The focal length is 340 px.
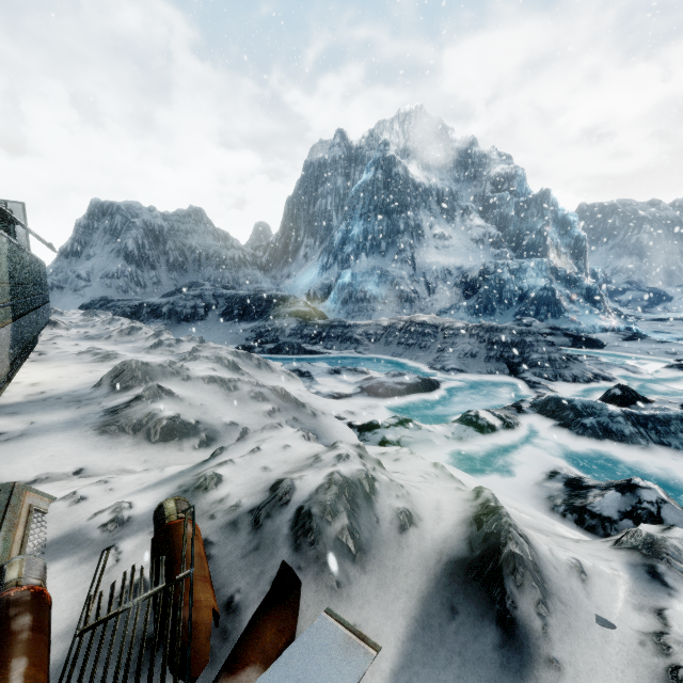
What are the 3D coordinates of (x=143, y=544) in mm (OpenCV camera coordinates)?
(-1372, 1409, 2367)

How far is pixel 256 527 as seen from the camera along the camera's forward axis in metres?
2.42

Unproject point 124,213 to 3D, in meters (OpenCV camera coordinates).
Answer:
(-21.50, -12.63, 33.81)

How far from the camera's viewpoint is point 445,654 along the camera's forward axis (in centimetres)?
186

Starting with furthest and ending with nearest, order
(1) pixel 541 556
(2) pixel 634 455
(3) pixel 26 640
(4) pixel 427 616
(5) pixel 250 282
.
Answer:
(5) pixel 250 282 → (2) pixel 634 455 → (1) pixel 541 556 → (4) pixel 427 616 → (3) pixel 26 640

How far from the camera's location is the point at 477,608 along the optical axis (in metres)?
2.06

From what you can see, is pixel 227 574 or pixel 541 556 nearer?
pixel 227 574

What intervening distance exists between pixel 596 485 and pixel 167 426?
18.6 feet

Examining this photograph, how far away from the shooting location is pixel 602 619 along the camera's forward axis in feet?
6.59

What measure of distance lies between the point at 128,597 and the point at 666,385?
14680mm

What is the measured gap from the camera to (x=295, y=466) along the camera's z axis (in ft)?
9.98

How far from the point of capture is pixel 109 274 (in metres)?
30.2

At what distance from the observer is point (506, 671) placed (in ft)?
5.83

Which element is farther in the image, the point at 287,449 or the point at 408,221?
the point at 408,221

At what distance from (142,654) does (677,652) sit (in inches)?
104

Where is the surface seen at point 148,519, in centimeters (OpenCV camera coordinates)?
(-146, 135, 259)

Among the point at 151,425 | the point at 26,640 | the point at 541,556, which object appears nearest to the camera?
the point at 26,640

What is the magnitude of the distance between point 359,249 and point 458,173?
73.5 feet

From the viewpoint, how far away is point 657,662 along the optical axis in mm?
1765

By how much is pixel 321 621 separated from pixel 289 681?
1.02ft

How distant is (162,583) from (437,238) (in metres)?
39.2

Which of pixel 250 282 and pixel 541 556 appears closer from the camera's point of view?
pixel 541 556

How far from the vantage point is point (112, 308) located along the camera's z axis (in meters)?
24.3
